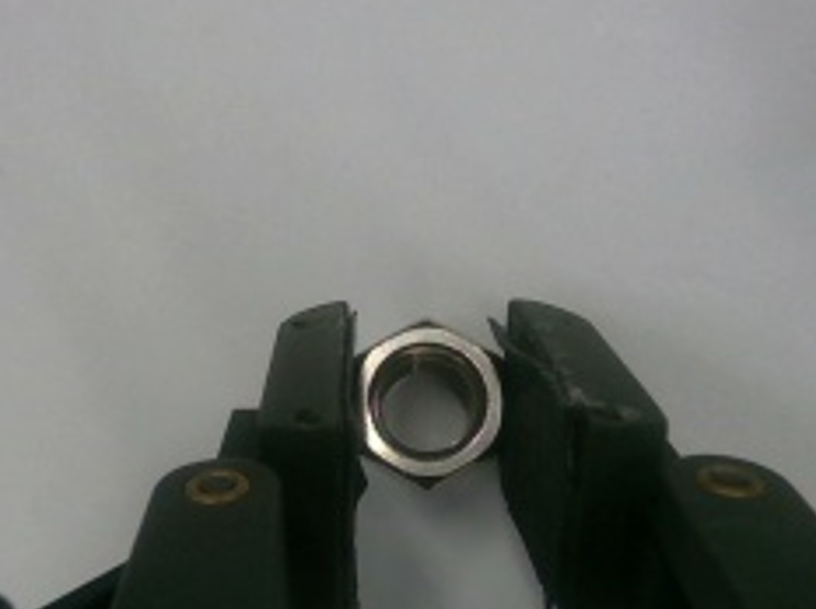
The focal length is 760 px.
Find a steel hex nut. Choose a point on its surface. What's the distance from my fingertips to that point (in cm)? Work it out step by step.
Where the fingertips would meet: pixel (433, 428), depth ≈ 11.2 cm
Steel hex nut: pixel (429, 351), depth ≈ 9.7 cm
Forward = object depth - fingertip depth = 9.7 - 11.2 = -1.5 cm
Right of the fingertips ≈ -0.2 cm
Down from the fingertips ≈ -1.1 cm
Straight-line distance = √(forward² + right² + down²) = √((-1.5)² + (-0.2)² + (-1.1)²) = 1.9 cm
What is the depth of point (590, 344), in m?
0.086
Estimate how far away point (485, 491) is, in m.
0.104
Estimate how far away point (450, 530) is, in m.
0.107
